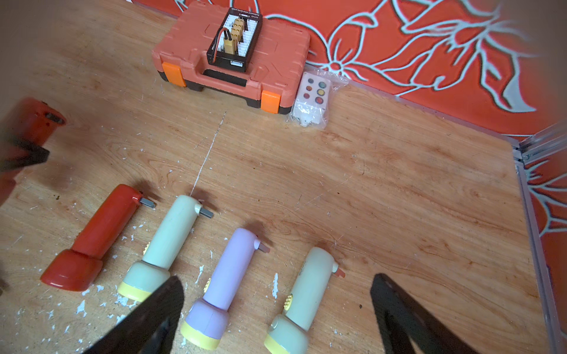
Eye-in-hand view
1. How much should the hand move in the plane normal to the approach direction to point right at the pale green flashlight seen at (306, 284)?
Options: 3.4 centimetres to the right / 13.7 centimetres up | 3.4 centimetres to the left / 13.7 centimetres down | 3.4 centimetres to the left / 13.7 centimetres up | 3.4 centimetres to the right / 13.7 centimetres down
3.4 centimetres to the right / 13.7 centimetres down
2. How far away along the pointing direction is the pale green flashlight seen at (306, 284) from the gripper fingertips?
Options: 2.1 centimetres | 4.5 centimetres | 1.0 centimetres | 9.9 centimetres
9.9 centimetres
